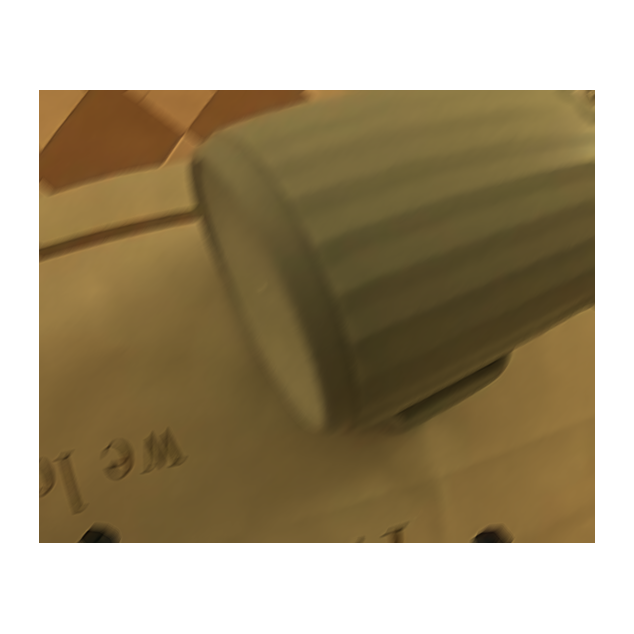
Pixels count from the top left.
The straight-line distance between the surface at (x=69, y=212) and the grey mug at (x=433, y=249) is 124 millimetres.
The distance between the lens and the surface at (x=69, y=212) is 128 millimetres.
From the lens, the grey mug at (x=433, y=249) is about 69 millimetres away.
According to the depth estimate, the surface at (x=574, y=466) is 172 millimetres from the camera.
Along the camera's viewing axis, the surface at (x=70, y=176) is 130 millimetres out.
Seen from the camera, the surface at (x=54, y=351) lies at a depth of 120 millimetres.
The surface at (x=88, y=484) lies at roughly 116 millimetres from the camera.
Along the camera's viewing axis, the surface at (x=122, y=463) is 121 millimetres out.
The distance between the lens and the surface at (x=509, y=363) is 166 millimetres.
